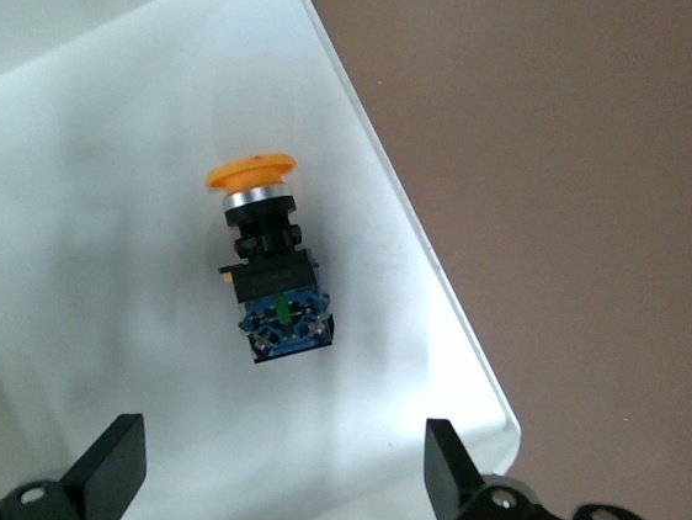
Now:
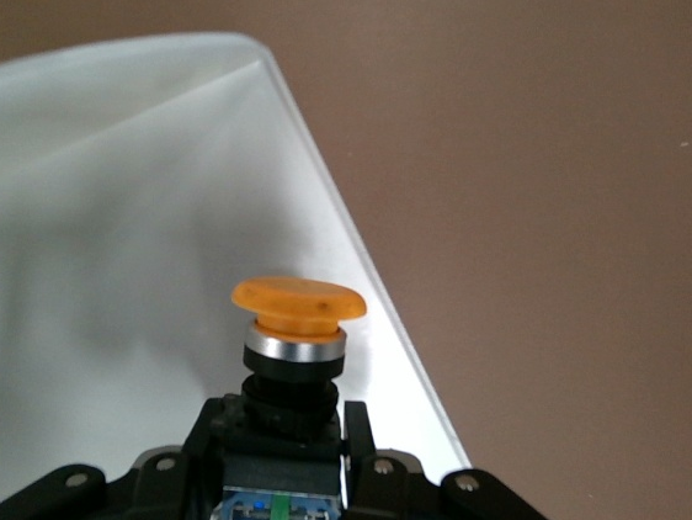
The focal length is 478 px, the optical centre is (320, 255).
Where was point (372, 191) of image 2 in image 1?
[399, 116]
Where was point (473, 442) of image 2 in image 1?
[500, 362]
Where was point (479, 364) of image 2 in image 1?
[507, 284]
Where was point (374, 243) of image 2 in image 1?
[401, 166]
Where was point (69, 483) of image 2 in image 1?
on the gripper
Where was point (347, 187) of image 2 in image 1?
[375, 113]
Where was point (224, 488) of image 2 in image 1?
moved
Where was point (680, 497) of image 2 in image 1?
out of view
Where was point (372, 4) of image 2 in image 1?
out of view
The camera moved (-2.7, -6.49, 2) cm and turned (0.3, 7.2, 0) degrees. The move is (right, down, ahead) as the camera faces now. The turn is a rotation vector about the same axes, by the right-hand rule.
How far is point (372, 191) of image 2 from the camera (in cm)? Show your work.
Same point in image 1: (399, 116)
Lens distortion: small
With the camera's turn undone = (399, 116) rotated by (-0.3, -7.2, 0) degrees = (338, 120)
Parallax in y = 120 − 191 = -71 px
Pixels from centre = 120 − 255 = -135 px
Depth = (focal length × move down − pixels from centre × move ahead) / parallax = (478 × (-6.49) − (-135) × 2) / (-71) = (-3102.22 − (-270)) / (-71) = -2832.22 / (-71) = 39.9 cm
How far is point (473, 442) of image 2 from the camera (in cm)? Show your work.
Same point in image 1: (500, 362)
Lens distortion: small
With the camera's turn undone = (500, 362) rotated by (-0.3, -7.2, 0) degrees = (434, 361)
Parallax in y = 361 − 442 = -81 px
Pixels from centre = 361 − 255 = 106 px
Depth = (focal length × move down − pixels from centre × move ahead) / parallax = (478 × (-6.49) − 106 × 2) / (-81) = (-3102.22 − 212) / (-81) = -3314.22 / (-81) = 40.9 cm
